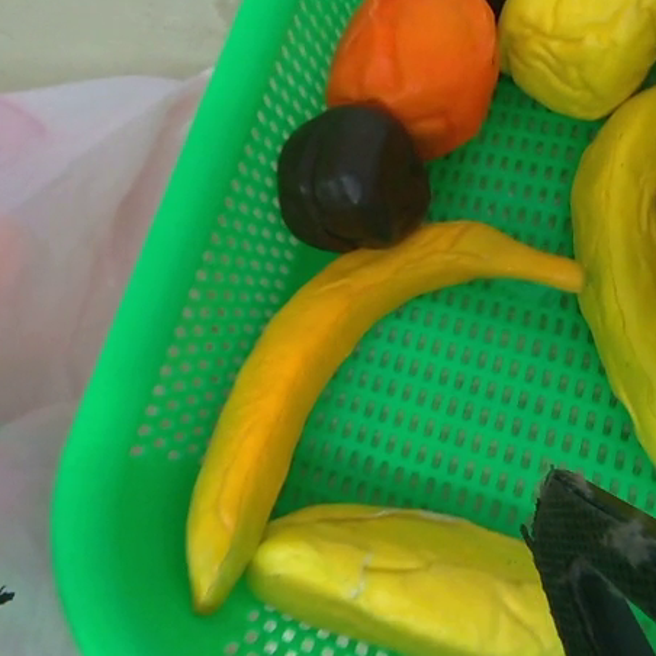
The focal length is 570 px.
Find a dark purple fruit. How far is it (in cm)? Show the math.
Position in the image: (353, 176)
Edge pixels: (278, 189), (426, 167)
Span in the image = sqrt((426 - 278)**2 + (189 - 167)**2) = 150 px
Actual span ~ 6.1 cm
Depth = focal length * actual span / span in the image = 570 * 6.1 / 150 = 23.2 cm
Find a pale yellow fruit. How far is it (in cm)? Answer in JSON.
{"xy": [404, 584], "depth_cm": 19.5}
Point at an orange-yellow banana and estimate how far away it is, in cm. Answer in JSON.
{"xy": [304, 395], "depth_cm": 22.4}
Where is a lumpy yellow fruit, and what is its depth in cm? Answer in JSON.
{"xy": [601, 25], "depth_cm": 21.7}
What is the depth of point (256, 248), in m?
0.233
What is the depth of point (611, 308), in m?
0.215
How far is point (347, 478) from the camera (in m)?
0.249
